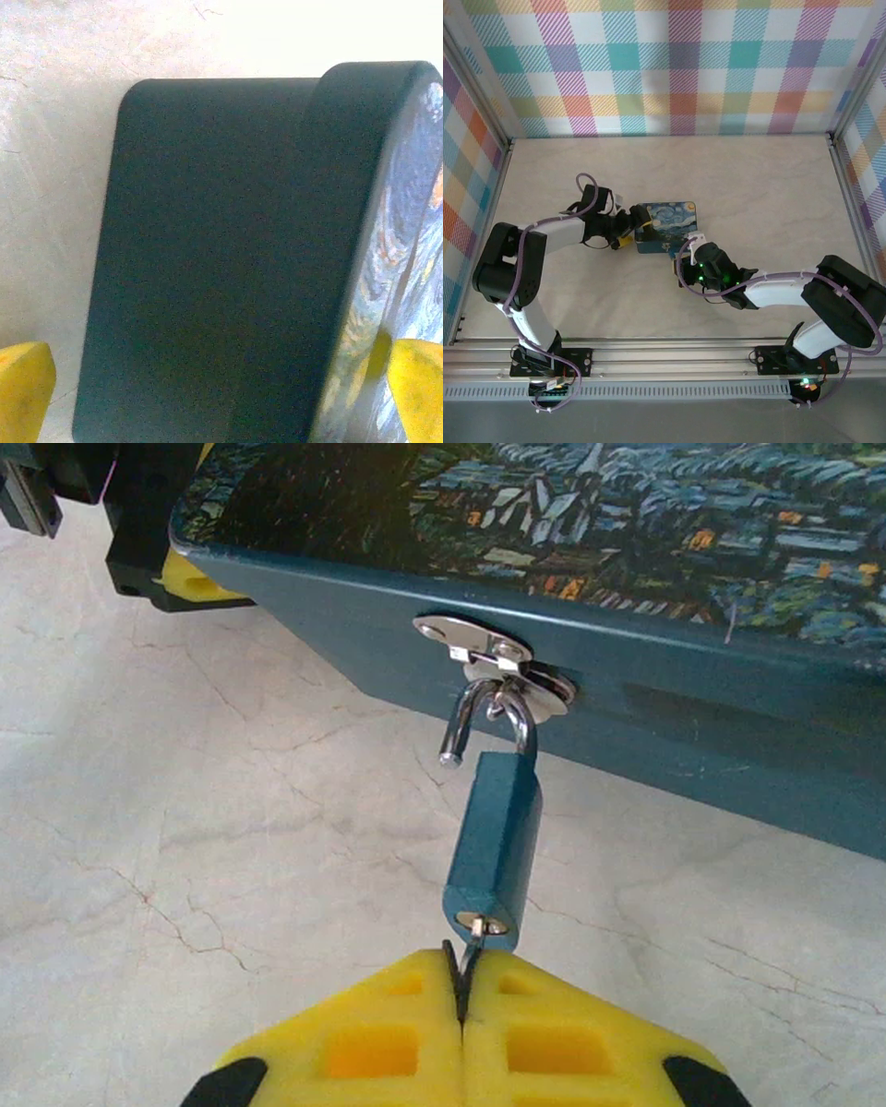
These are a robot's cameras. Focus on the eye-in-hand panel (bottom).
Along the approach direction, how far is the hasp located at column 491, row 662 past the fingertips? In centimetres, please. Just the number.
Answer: 3.9
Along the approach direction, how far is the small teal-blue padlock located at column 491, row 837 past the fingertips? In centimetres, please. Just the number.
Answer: 1.2
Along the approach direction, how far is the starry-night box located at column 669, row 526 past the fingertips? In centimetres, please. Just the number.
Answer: 2.1
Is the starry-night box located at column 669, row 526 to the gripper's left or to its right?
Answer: right
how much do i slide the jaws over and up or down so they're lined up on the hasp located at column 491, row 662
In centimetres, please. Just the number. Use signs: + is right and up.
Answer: (0.5, 3.8)
